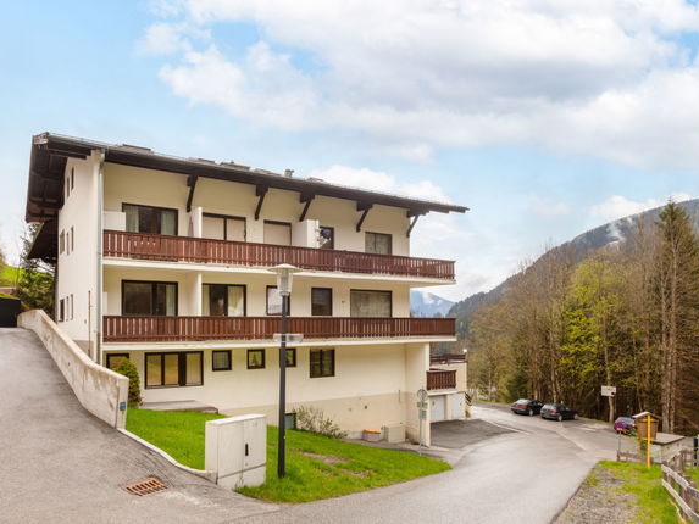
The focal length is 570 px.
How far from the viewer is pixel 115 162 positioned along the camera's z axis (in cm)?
2024

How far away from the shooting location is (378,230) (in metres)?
28.5

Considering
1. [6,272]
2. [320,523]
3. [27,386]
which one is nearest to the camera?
[320,523]

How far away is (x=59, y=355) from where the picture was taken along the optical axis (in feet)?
61.4

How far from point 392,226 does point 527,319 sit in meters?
26.8

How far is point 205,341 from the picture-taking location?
20.3 metres

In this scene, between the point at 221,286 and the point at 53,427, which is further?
the point at 221,286

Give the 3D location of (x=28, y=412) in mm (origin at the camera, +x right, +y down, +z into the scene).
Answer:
(-7909, 3716, 13553)

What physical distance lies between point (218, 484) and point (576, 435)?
29.6 meters

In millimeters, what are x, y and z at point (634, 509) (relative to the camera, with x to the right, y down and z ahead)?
(7573, 6613, 15690)

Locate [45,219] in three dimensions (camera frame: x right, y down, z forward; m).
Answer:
(-16.75, -2.32, 30.38)

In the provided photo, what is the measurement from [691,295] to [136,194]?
1410 inches

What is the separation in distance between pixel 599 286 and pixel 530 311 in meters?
5.98

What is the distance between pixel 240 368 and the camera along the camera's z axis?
22.9m

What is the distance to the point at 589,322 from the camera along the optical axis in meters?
46.2

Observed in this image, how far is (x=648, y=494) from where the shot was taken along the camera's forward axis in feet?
58.9

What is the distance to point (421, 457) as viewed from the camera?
2215 centimetres

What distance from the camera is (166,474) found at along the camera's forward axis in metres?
10.8

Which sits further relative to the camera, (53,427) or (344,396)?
(344,396)

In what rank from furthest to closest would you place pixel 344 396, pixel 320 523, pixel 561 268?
pixel 561 268 > pixel 344 396 > pixel 320 523

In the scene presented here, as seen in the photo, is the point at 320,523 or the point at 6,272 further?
the point at 6,272

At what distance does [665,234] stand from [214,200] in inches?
1321

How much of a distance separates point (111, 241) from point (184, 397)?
6.56 metres
